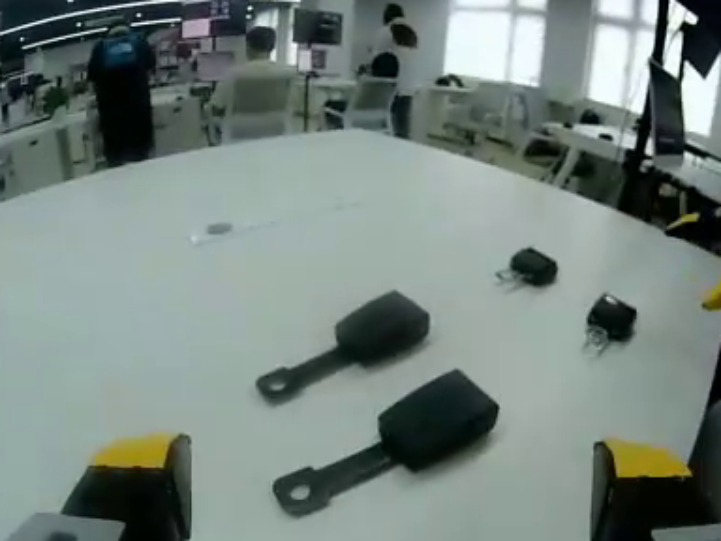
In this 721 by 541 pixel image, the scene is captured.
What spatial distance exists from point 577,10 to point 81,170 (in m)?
5.00

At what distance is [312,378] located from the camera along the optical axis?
313 mm

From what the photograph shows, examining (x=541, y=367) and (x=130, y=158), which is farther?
(x=130, y=158)

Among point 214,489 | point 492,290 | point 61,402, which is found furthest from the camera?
point 492,290

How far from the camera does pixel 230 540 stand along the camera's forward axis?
18.8 cm

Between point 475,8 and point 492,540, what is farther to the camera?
point 475,8

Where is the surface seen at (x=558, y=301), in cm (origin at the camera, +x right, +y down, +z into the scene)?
(22.9, 3.8, 41.9)

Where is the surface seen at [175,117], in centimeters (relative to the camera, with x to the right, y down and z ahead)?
(-151.5, -121.4, 279.1)

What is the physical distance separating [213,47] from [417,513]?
148.61 inches

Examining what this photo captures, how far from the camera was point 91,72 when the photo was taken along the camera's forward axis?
2.09 m

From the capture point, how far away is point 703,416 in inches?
9.59

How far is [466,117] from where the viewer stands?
13.150ft

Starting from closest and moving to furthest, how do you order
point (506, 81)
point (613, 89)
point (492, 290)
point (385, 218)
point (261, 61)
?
point (492, 290) → point (385, 218) → point (261, 61) → point (613, 89) → point (506, 81)

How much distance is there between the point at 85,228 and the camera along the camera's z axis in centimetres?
56.0

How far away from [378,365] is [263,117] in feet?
8.06

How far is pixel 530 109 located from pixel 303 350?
3712 mm

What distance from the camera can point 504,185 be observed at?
802mm

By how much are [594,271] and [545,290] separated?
0.11 meters

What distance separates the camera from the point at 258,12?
16.987 ft

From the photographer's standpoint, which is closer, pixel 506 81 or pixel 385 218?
pixel 385 218

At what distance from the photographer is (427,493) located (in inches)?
8.80

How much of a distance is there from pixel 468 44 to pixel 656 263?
495.1cm

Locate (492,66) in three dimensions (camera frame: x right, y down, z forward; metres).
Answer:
(1.608, -2.503, 4.221)
